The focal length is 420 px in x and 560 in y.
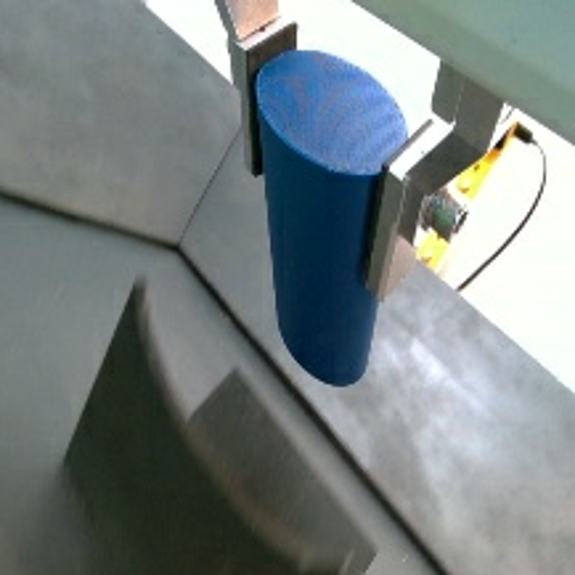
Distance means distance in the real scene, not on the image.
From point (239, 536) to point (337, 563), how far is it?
3.5 cm

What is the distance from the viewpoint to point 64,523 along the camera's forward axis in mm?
171

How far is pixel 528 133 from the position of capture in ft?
1.541

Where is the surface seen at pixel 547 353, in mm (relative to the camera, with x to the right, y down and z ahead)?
(312, 60, 486)

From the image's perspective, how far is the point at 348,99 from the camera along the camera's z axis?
12.7cm

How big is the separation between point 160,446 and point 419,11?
144 millimetres

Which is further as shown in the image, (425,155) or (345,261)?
(345,261)

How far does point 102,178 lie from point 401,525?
356 mm

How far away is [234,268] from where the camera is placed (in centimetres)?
46.1

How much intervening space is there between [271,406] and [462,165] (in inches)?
10.88

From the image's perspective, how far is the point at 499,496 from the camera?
338mm

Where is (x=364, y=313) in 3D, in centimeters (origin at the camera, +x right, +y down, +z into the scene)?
(2.7, 0.7, 14.7)

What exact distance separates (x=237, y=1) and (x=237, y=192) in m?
0.400

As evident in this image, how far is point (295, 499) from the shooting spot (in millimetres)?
231

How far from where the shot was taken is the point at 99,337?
277mm

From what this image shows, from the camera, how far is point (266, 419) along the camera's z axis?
0.254 m

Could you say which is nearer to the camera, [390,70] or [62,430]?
[62,430]

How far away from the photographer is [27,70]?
34.8 cm

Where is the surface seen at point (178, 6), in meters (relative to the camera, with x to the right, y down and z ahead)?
(-0.225, -0.437, 0.862)

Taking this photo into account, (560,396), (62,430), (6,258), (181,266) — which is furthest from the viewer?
(181,266)

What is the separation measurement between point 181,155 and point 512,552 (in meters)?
0.443

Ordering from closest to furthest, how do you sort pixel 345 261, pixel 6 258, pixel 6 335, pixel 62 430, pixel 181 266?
pixel 345 261 → pixel 62 430 → pixel 6 335 → pixel 6 258 → pixel 181 266

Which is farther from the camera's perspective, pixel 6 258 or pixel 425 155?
pixel 6 258
